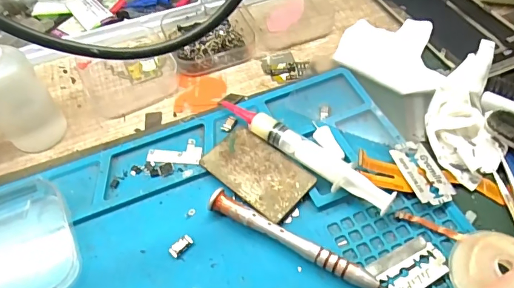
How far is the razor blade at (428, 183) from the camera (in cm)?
23.7
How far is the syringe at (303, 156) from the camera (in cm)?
24.0
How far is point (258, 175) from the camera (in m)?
0.236
